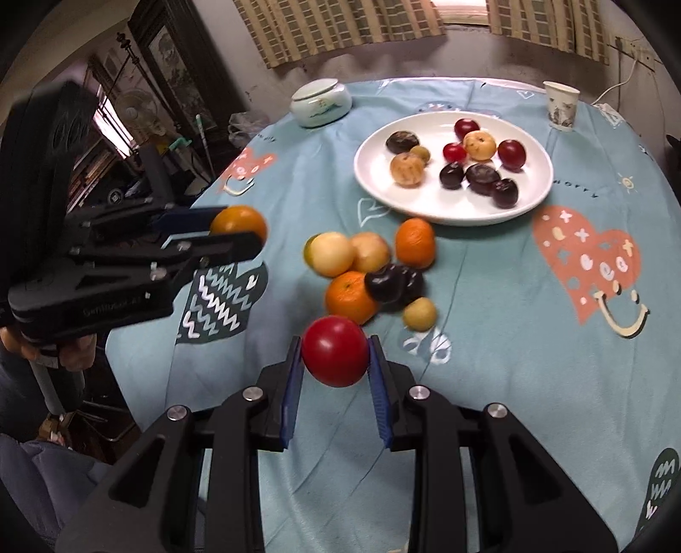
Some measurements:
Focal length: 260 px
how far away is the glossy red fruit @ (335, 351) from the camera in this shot approximately 101 mm
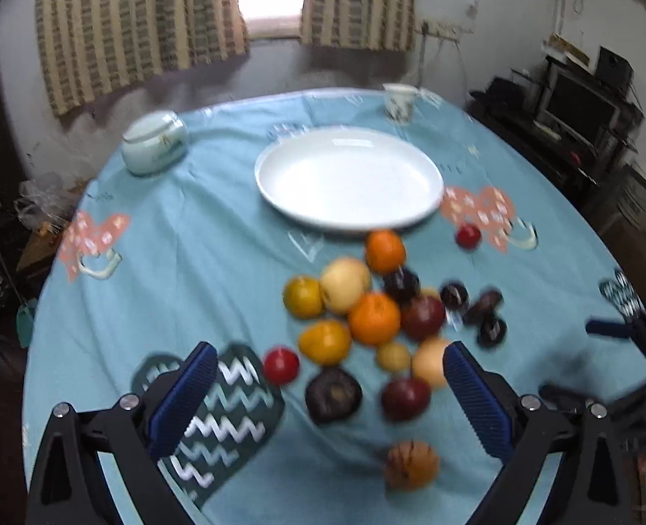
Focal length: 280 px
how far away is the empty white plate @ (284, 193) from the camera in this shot approximately 362 mm
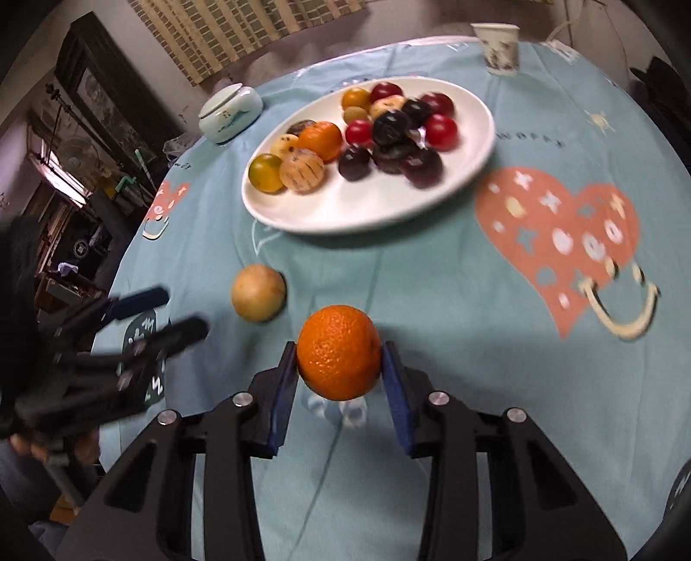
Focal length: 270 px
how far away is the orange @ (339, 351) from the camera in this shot approximately 104 mm
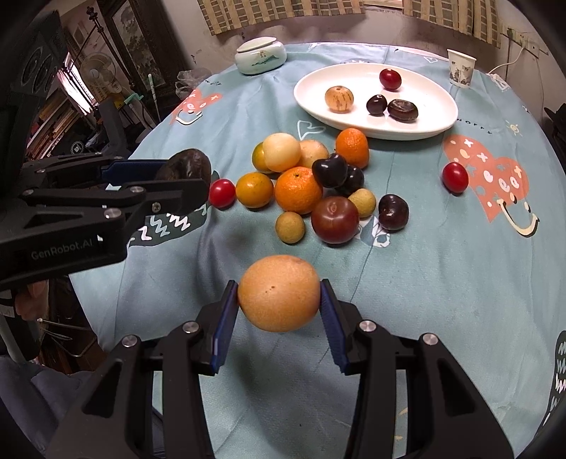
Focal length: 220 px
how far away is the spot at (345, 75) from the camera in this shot approximately 315 mm
